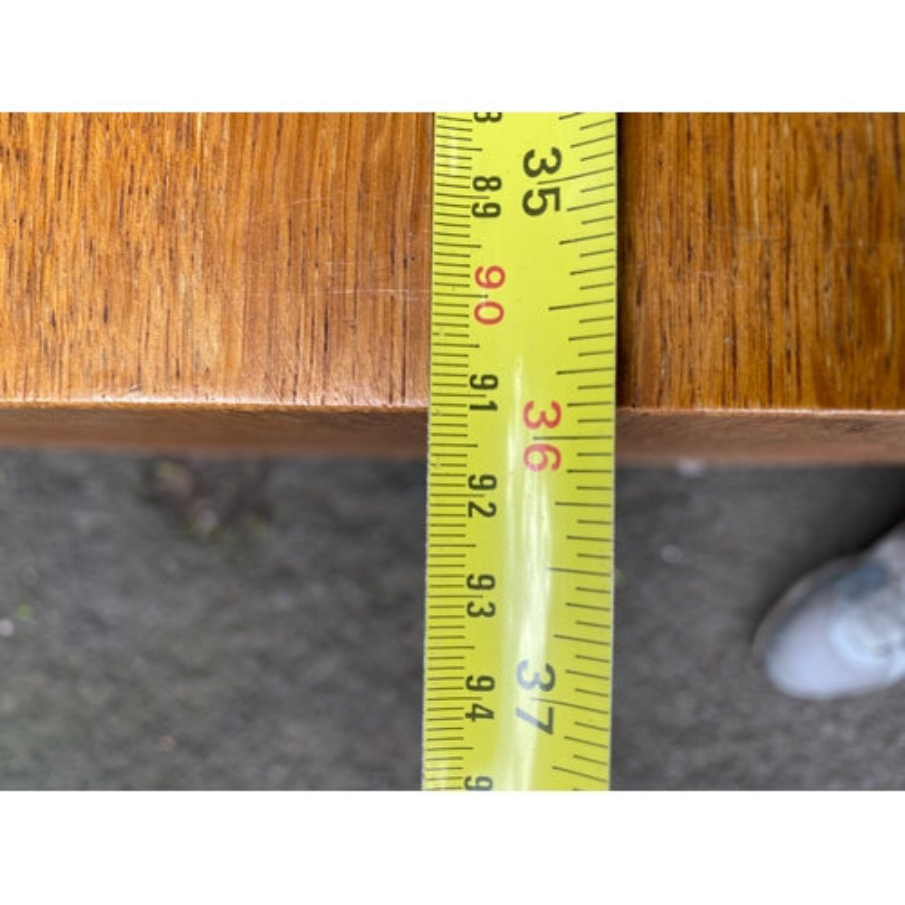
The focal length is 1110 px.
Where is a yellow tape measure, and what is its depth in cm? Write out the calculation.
Location: (520, 451)
Edges: (514, 788), (525, 114)
Size in pixels = sqrt((525 - 514)^2 + (788 - 114)^2) = 674 px
Physical size: about 6.7 cm
Depth = focal length * physical size / size in pixels = 1110 * 6.7 / 674 = 11.0 cm
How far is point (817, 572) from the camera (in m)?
0.165
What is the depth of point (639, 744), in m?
0.164
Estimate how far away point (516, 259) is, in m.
0.111
